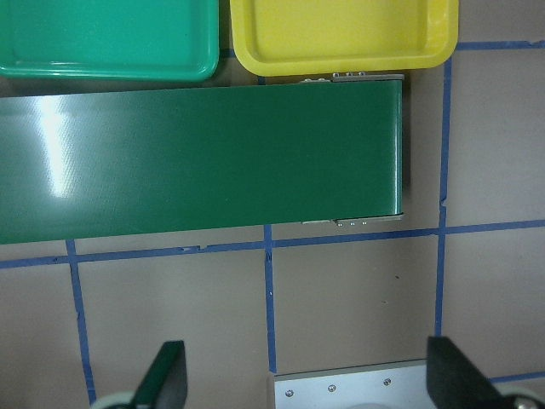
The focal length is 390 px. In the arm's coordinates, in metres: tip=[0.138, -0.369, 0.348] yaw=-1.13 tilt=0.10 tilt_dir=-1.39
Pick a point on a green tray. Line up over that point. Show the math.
Green tray: at (163, 40)
Spot straight below the gripper: (260, 227)
Gap right in the image ≈ -0.105 m
Gap up in the image ≈ 0.214 m
Image right, in the arm's axes = (cos(yaw), sin(yaw)) = (cos(-1.13), sin(-1.13)) = (0.427, -0.904)
Image up, in the arm's axes = (-sin(yaw), cos(yaw)) = (0.904, 0.427)
Move = gap right × image right + gap up × image up = -0.105 × (0.427, -0.904) + 0.214 × (0.904, 0.427) = (0.149, 0.186) m
Target = tip + move = (0.138, -0.369) + (0.149, 0.186) = (0.287, -0.183) m
Length of the move = √(0.149² + 0.186²) = 0.238 m
Lined up to begin with (within 0.02 m)? 0.238 ≥ 0.02, so no
